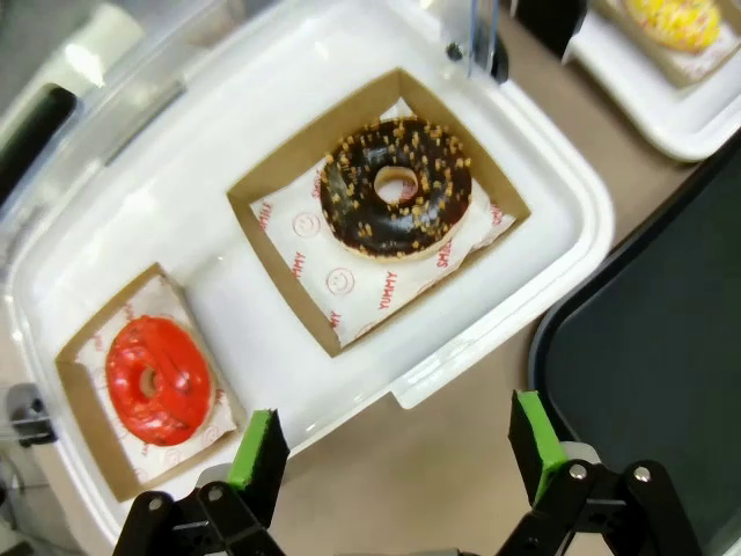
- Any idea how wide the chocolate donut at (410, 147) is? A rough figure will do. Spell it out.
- ninety millimetres
